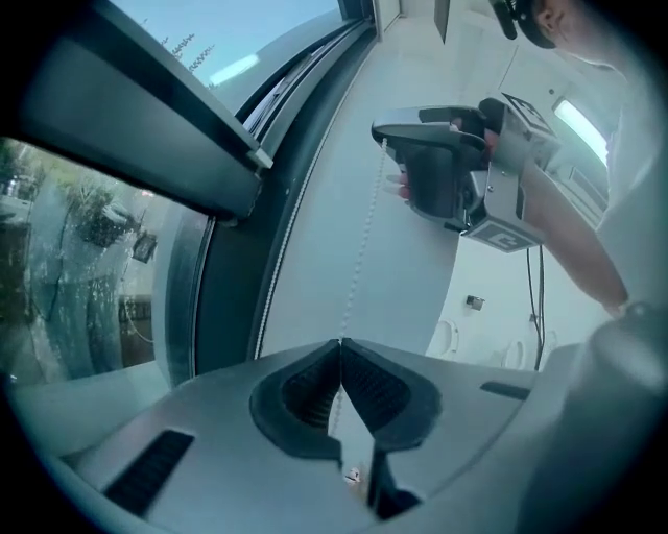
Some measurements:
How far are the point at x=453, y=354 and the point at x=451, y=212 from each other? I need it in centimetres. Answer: 174.4
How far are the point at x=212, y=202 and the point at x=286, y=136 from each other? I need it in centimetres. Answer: 15.5
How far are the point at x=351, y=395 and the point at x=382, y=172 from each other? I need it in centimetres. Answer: 25.5
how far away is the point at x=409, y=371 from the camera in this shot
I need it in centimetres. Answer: 6.0
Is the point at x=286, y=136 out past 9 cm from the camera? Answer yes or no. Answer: Yes.
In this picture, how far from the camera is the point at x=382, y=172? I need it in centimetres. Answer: 19.9
